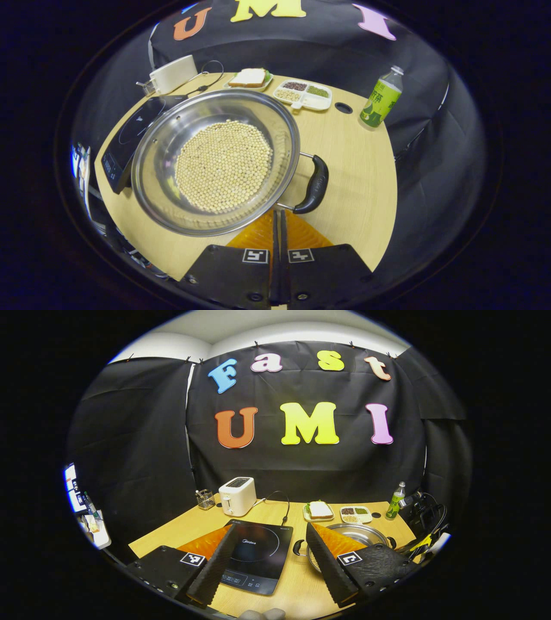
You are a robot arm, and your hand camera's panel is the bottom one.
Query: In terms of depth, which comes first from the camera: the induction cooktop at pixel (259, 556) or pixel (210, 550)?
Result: pixel (210, 550)
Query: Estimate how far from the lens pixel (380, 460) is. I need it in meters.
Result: 0.636
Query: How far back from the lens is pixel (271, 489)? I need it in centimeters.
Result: 81.3
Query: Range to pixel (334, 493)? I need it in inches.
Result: 28.9
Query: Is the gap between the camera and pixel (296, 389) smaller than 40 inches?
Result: yes
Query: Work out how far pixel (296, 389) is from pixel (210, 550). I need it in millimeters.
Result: 872
